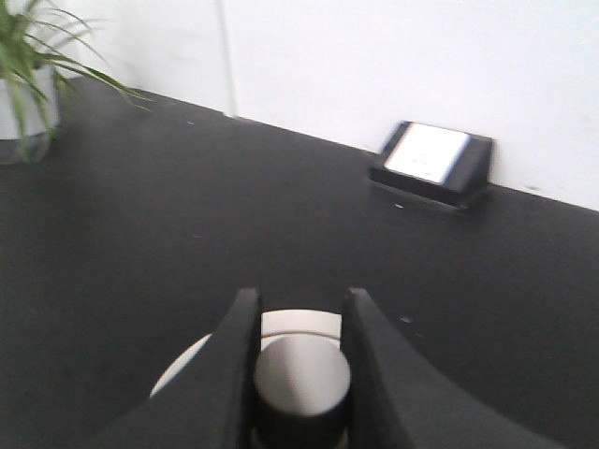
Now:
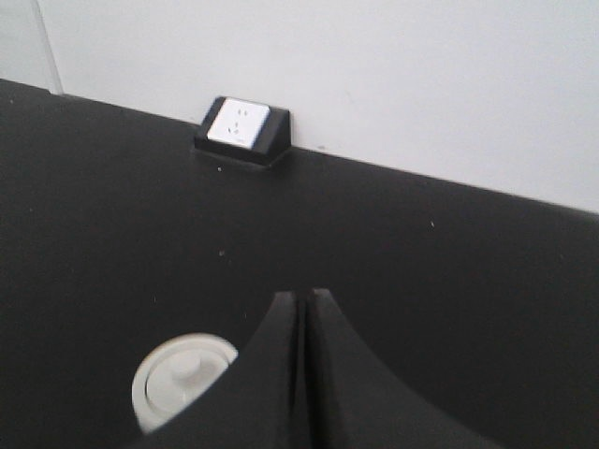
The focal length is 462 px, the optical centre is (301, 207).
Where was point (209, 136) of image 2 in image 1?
[388, 166]
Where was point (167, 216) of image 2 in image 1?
[338, 258]
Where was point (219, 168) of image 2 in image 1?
[398, 206]
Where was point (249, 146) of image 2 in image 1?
[439, 181]
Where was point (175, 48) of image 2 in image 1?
[358, 67]
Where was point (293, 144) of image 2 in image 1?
[492, 181]
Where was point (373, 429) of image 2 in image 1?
on the gripper
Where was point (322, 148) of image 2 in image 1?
[534, 188]
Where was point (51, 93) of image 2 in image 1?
[226, 115]
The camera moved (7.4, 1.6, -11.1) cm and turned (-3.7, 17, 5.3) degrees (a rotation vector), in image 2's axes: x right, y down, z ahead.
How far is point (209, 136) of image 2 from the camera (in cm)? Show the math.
Same point in image 1: (388, 166)
Lens distortion: small
Corrected for the turn = (388, 166) rotated by (3.7, -17, -5.3) degrees = (244, 135)
Shift in x = 244 - 209 = 35 px
Pixels from centre = 244 - 301 = -57 px
Depth = (focal length * move right - pixels from centre * move ahead) / shift = (462 * 7.4 - (-57) * (-11.1)) / 35 = (3418.8 - 632.7) / 35 = 2786.1 / 35 = 79.6 cm
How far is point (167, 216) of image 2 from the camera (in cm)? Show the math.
Same point in image 1: (338, 258)
Lens distortion: small
Corrected for the turn = (338, 258) rotated by (3.7, -17, -5.3) degrees = (203, 231)
Shift in x = 203 - 167 = 36 px
Pixels from centre = 203 - 301 = -98 px
Depth = (focal length * move right - pixels from centre * move ahead) / shift = (462 * 7.4 - (-98) * (-11.1)) / 36 = (3418.8 - 1087.8) / 36 = 2331 / 36 = 64.8 cm
